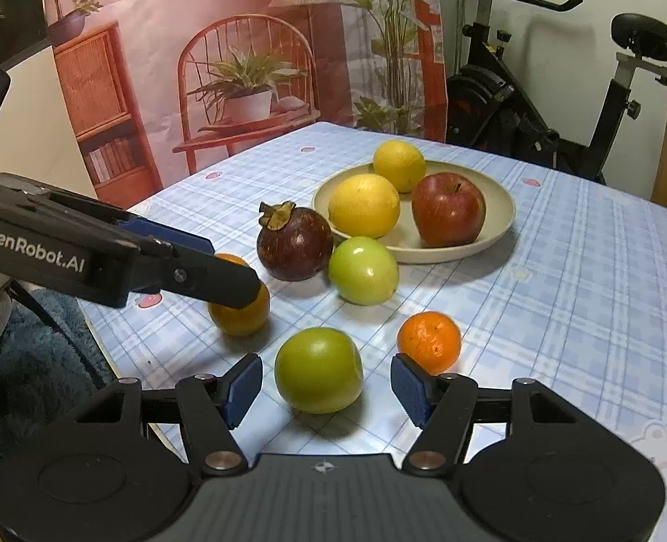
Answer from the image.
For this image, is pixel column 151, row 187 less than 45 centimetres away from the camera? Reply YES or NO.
NO
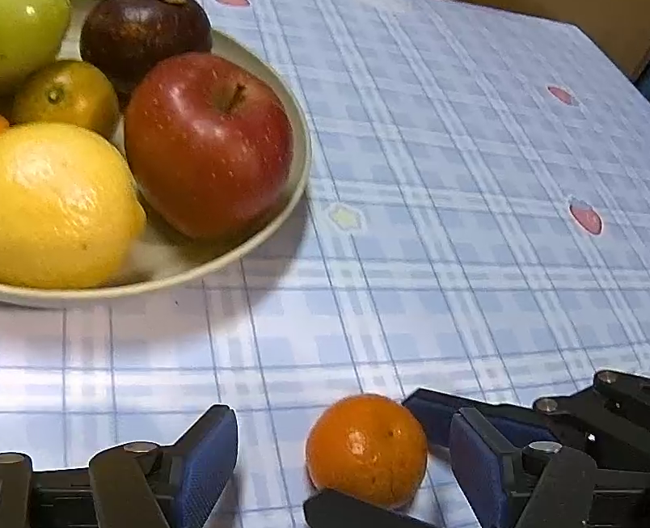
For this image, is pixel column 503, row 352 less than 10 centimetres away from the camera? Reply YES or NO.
NO
